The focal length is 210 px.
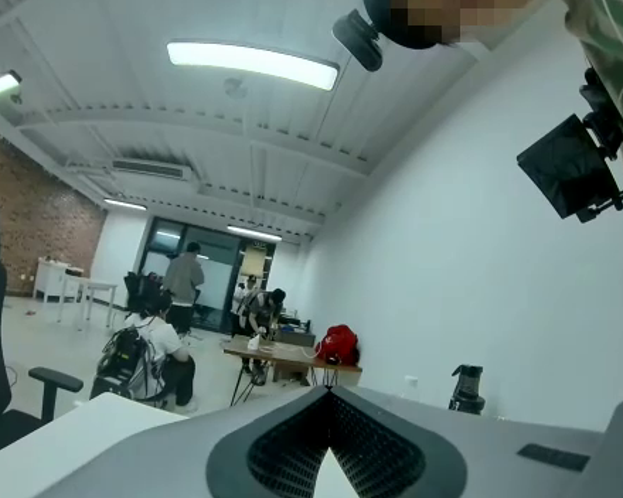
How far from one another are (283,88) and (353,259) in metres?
1.808

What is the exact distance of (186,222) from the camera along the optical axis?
443.3cm

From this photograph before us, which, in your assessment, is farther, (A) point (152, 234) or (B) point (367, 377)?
(A) point (152, 234)

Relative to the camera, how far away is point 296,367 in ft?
9.208

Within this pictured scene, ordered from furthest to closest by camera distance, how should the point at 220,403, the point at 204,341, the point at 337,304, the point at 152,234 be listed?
1. the point at 152,234
2. the point at 204,341
3. the point at 337,304
4. the point at 220,403

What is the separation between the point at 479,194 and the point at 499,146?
0.267m

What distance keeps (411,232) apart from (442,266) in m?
0.420

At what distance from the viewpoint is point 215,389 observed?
6.362 feet

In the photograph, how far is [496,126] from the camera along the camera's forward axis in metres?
0.826

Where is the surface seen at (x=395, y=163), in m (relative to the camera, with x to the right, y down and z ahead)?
(0.766, -0.818, 1.886)

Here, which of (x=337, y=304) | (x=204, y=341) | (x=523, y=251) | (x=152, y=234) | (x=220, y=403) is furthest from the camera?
(x=152, y=234)

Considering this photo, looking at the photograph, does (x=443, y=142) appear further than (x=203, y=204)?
No

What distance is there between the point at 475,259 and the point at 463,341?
369 millimetres

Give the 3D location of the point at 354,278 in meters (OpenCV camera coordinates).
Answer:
(0.427, 0.283, 2.070)

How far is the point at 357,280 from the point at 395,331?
827 millimetres

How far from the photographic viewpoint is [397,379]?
100.9 centimetres

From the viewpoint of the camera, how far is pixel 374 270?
170.5 centimetres

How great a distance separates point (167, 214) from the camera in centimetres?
439.3

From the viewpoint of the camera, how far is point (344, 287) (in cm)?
224.9

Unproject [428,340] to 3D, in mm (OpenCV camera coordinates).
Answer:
(585, 445, 912)

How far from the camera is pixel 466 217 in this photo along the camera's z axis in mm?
918

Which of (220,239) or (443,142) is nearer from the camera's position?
(443,142)

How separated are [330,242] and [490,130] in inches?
103.08
